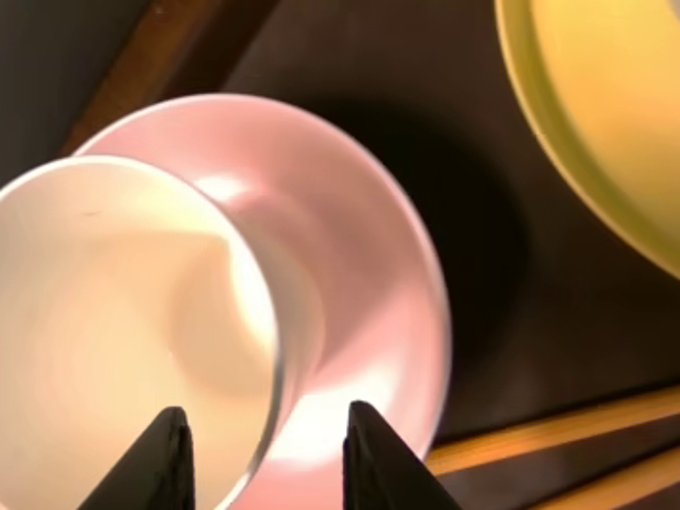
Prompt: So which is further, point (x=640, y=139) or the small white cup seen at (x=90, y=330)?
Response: point (x=640, y=139)

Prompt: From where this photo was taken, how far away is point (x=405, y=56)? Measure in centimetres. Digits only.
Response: 19.4

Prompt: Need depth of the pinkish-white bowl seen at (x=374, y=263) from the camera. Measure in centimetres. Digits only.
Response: 17.2

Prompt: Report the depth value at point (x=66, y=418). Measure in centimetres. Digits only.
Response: 14.4

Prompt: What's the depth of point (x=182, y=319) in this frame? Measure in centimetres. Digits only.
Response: 17.4

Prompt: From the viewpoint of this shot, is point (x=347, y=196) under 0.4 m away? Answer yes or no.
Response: yes

